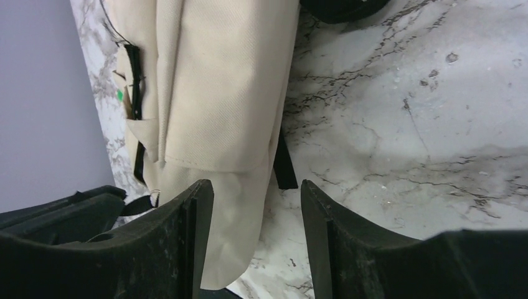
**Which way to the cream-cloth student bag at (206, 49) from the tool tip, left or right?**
Left, that's it.

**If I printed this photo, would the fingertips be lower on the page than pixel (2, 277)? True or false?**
False.

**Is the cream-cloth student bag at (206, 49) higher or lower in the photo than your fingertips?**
The cream-cloth student bag at (206, 49) is higher in the photo.

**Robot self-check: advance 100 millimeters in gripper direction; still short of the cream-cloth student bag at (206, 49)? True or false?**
False

